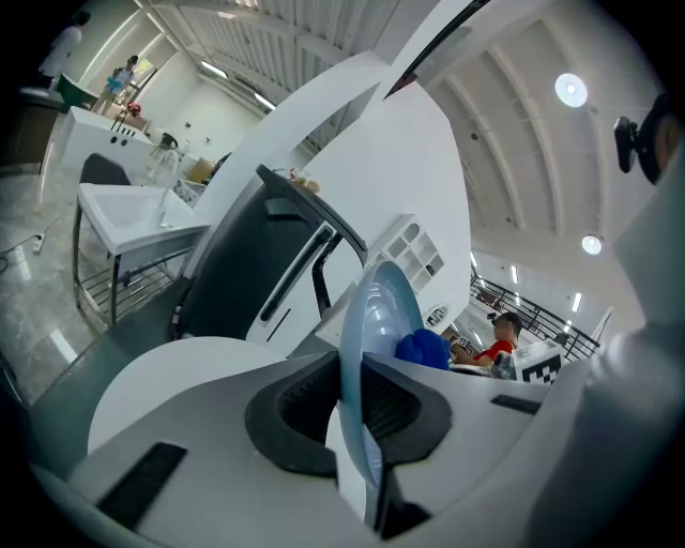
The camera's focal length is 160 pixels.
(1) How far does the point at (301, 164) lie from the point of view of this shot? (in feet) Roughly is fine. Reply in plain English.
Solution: 12 ft from the camera.
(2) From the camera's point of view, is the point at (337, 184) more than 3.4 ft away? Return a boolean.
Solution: True
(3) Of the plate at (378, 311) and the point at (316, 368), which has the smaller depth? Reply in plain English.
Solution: Closer: the point at (316, 368)
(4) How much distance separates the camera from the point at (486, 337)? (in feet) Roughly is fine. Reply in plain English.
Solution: Maybe 14 ft.
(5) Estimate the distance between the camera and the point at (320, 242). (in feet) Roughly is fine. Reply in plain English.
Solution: 2 ft, roughly.
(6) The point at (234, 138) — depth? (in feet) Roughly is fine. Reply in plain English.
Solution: Roughly 9 ft from the viewpoint.
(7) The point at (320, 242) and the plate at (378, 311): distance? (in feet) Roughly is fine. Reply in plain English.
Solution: That's roughly 2 ft.
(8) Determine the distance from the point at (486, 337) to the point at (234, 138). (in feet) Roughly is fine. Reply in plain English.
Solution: That's roughly 31 ft.
